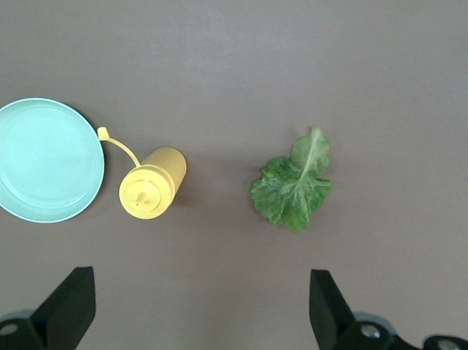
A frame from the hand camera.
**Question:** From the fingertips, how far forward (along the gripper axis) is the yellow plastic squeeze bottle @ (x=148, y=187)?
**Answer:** 259 millimetres

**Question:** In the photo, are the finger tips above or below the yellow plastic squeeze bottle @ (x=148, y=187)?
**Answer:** Below

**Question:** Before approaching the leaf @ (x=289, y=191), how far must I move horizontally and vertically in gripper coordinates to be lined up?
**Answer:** Right: 109 millimetres, then down: 60 millimetres

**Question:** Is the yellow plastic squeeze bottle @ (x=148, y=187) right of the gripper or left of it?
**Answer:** Left

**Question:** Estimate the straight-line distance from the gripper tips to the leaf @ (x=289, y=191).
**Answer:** 430 millimetres

